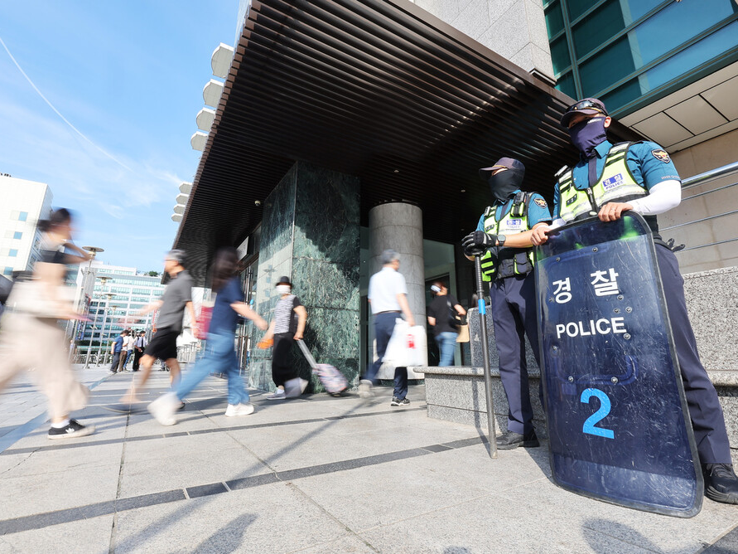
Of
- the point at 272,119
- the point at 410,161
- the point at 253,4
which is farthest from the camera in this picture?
the point at 410,161

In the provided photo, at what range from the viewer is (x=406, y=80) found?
579 centimetres

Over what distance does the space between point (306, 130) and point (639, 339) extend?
6.43 metres

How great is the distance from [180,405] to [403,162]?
6238 mm

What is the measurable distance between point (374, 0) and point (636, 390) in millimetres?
5139

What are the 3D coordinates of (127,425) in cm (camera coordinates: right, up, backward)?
(-242, -148, -376)

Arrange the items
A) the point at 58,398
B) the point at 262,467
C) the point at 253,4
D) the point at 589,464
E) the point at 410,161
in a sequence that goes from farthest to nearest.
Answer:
1. the point at 410,161
2. the point at 253,4
3. the point at 58,398
4. the point at 262,467
5. the point at 589,464

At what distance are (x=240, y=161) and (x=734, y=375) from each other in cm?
818

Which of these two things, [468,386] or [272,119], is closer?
[468,386]

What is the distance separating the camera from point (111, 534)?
1.45 m

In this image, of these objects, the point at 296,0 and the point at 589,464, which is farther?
the point at 296,0

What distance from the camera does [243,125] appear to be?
6.74 metres

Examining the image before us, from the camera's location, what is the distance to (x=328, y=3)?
469cm

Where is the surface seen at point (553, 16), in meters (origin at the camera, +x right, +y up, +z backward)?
(4.29, 6.06, -8.73)

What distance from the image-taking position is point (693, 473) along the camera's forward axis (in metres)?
1.54

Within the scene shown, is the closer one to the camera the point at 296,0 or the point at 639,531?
the point at 639,531

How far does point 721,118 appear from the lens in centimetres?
710

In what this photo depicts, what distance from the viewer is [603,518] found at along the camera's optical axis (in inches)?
61.4

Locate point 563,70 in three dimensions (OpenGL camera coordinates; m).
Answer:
(4.33, 4.60, -8.35)

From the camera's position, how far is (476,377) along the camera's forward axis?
343 centimetres

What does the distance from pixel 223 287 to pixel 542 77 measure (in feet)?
25.3

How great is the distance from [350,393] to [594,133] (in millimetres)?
5921

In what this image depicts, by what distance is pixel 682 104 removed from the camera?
22.4 ft
